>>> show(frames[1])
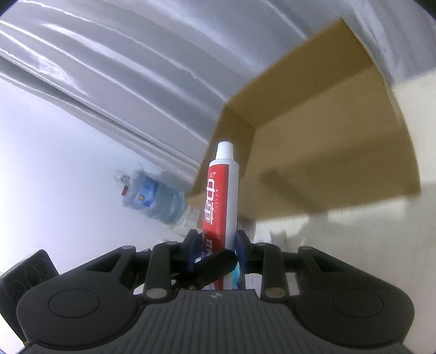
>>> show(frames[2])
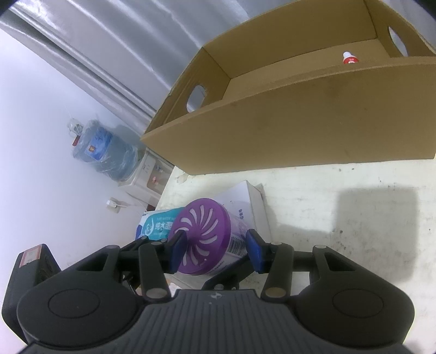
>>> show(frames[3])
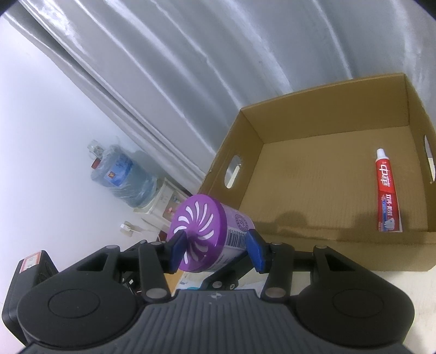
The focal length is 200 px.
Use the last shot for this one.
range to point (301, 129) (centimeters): 40.2
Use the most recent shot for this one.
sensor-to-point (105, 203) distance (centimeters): 120.7
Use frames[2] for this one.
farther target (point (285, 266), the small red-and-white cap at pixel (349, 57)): small red-and-white cap at pixel (349, 57)
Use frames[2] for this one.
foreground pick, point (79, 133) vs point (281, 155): point (281, 155)
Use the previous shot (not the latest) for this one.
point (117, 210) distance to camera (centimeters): 133.6
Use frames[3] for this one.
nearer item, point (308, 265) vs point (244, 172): point (308, 265)
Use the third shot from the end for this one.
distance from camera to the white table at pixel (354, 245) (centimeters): 18.6
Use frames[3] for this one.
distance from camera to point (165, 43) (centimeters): 47.2
